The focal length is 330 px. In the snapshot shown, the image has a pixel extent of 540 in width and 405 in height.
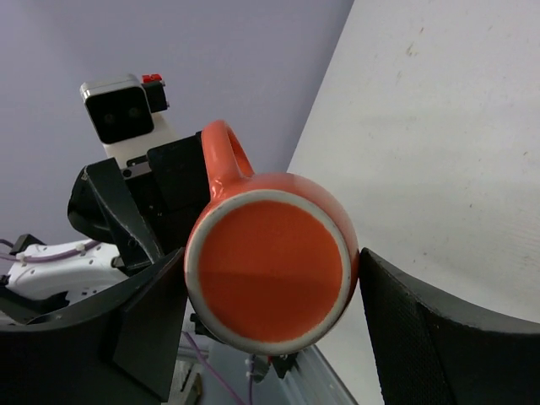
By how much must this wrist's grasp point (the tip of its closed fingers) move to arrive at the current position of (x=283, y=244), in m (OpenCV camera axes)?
(0.004, -0.006, -0.037)

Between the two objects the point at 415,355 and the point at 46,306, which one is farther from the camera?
the point at 46,306

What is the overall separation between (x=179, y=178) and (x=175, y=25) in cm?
60.7

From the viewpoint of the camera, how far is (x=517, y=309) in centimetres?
26.1

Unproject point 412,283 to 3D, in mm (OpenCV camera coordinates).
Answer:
(40, 23, 98)

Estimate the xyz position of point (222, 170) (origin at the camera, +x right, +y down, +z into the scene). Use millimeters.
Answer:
(-21, -14, 126)

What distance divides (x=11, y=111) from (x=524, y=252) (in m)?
0.84

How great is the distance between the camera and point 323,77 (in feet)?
2.70

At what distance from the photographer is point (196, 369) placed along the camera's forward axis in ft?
2.86

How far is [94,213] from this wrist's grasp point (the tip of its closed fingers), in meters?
0.18

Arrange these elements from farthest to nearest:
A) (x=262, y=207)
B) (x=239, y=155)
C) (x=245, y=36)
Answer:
(x=245, y=36), (x=239, y=155), (x=262, y=207)

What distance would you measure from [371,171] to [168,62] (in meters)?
0.51

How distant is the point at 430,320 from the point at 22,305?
1.701 feet

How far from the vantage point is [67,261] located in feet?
1.32

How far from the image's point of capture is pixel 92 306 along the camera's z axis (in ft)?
0.26

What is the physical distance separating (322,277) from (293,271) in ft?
0.03

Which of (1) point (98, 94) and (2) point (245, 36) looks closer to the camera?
(1) point (98, 94)

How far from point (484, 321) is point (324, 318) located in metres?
0.06

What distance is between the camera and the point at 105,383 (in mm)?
73

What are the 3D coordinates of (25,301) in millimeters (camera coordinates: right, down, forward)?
(-327, 122, 428)

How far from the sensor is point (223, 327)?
11.7 centimetres

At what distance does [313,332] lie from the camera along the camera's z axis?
11.6cm

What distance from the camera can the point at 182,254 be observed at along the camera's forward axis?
13.1 centimetres

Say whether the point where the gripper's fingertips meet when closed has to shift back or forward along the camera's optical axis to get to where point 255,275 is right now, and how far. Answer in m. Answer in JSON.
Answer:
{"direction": "back", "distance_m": 0.035}

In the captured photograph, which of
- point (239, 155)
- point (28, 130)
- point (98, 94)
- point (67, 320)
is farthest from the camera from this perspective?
point (28, 130)

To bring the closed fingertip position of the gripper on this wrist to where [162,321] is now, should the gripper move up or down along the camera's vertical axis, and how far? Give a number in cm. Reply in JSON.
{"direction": "down", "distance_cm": 1.9}

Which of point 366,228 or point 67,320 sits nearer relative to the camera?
point 67,320
